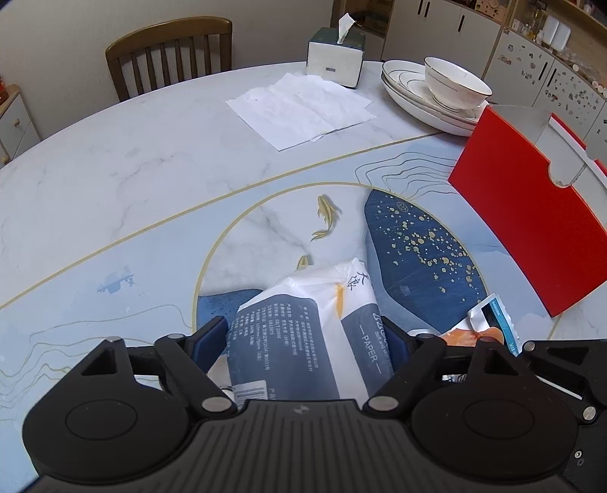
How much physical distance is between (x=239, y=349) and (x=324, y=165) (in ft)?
0.732

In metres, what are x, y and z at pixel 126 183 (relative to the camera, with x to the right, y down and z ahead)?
(-0.186, -0.074, 0.257)

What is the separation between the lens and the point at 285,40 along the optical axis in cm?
96.0

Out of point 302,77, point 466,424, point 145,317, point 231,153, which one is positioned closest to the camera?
point 466,424

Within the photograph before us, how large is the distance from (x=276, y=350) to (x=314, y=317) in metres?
0.025

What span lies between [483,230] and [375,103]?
25.4 centimetres

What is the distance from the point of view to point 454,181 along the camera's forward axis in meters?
0.291

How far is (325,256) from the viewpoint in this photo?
0.750 feet

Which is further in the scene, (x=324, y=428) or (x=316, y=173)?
(x=316, y=173)

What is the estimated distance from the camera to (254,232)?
235 mm

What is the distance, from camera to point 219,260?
218 millimetres

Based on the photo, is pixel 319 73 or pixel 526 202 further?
pixel 319 73

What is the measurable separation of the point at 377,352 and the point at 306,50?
52.12 inches

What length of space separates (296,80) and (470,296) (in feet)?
1.274

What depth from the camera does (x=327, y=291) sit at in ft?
0.482

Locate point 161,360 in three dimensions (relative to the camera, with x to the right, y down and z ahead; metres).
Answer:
(-0.045, 0.034, 0.079)

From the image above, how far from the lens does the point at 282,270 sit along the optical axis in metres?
0.219

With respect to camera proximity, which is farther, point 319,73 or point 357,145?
point 319,73

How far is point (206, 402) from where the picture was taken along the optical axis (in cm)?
5.9

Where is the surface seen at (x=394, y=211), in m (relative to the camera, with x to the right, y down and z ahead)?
(0.090, -0.040, 0.262)

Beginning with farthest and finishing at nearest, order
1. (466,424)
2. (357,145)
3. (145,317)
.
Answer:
(357,145) → (145,317) → (466,424)

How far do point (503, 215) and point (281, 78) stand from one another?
1.258ft

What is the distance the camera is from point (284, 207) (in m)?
0.253
